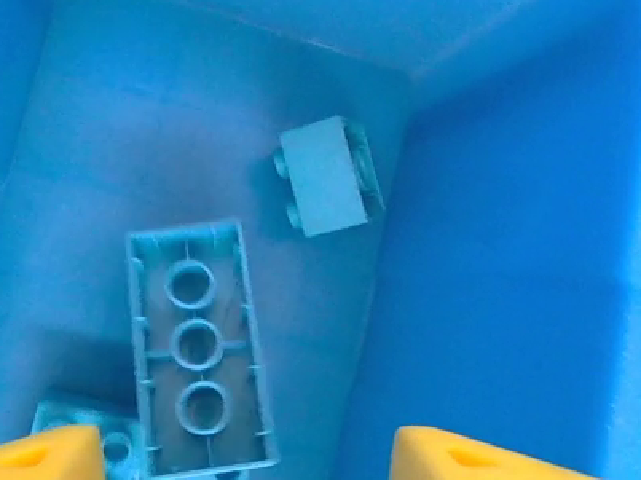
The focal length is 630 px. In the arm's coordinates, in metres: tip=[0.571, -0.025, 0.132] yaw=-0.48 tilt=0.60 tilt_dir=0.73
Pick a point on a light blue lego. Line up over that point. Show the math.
Light blue lego: pixel (201, 389)
Going straight down, the gripper lands at: (181, 381)
Error right in the picture: about 0.006 m
Error up in the picture: about -0.003 m
Picture right, in the arm's axes = (cos(yaw), sin(yaw)) = (cos(-0.48), sin(-0.48)) = (0.887, -0.462)
Picture up, in the arm's axes = (-sin(yaw), cos(yaw)) = (0.462, 0.887)
Move = error right * picture right + error up * picture up = 0.006 * (0.887, -0.462) + (-0.003) * (0.462, 0.887) = (0.004, -0.005) m
New position = tip + move = (0.571, -0.025) + (0.004, -0.005) = (0.575, -0.030) m
Distance to move = sqrt(0.004^2 + (-0.005)^2) = 0.006 m
Lined up already (within 0.02 m)? 0.006 < 0.02, so yes
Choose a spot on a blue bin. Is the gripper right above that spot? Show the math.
Blue bin: pixel (19, 53)
Going straight down, the gripper lands at: (181, 381)
Error right in the picture: about -0.044 m
Error up in the picture: about 0.091 m
Picture right, in the arm's axes = (cos(yaw), sin(yaw)) = (cos(-0.48), sin(-0.48)) = (0.887, -0.462)
Picture up, in the arm's axes = (-sin(yaw), cos(yaw)) = (0.462, 0.887)
Move = error right * picture right + error up * picture up = -0.044 * (0.887, -0.462) + 0.091 * (0.462, 0.887) = (0.003, 0.101) m
New position = tip + move = (0.571, -0.025) + (0.003, 0.101) = (0.574, 0.076) m
Distance to move = sqrt(0.003^2 + 0.101^2) = 0.101 m
Lined up (within 0.02 m)? 0.101 >= 0.02, so no
